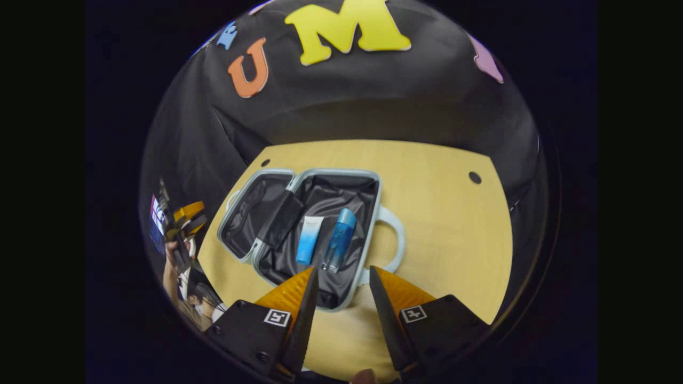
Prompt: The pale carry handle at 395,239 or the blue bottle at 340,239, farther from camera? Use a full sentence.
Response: Between the pale carry handle at 395,239 and the blue bottle at 340,239, the more distant from the lens is the pale carry handle.

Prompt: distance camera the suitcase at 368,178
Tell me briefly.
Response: The depth of the suitcase at 368,178 is 15.8 inches.

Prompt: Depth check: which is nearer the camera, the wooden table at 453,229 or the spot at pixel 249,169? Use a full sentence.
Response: Looking at the wooden table at 453,229 and the spot at pixel 249,169, what sits nearer the lens is the wooden table at 453,229.

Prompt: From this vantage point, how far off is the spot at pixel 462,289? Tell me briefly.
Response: The spot at pixel 462,289 sits 10.1 inches from the camera.

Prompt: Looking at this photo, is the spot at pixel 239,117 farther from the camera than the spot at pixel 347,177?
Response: yes

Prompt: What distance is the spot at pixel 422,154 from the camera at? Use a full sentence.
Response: The spot at pixel 422,154 has a depth from the camera of 20.0 inches.

